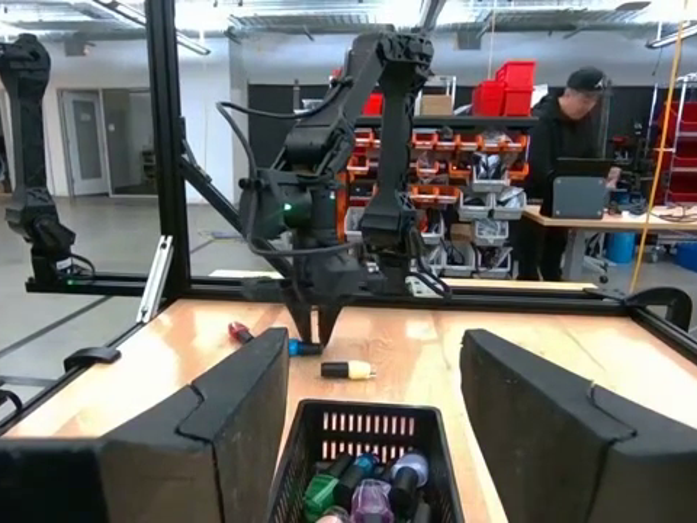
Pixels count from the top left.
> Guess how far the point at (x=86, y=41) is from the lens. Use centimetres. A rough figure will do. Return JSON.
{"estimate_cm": 487}
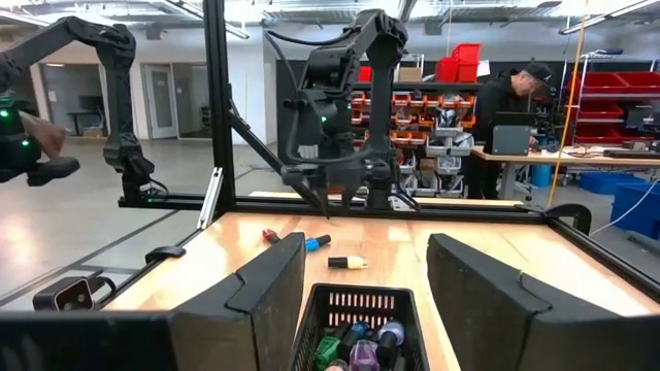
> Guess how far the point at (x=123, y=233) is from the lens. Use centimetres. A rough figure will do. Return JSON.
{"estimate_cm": 294}
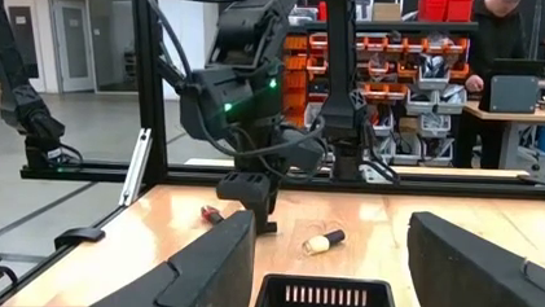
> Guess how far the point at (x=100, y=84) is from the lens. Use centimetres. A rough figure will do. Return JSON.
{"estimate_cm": 543}
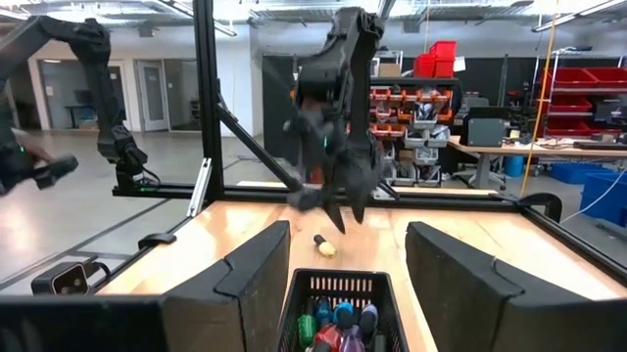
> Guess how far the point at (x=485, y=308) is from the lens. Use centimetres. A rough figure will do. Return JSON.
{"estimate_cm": 6}
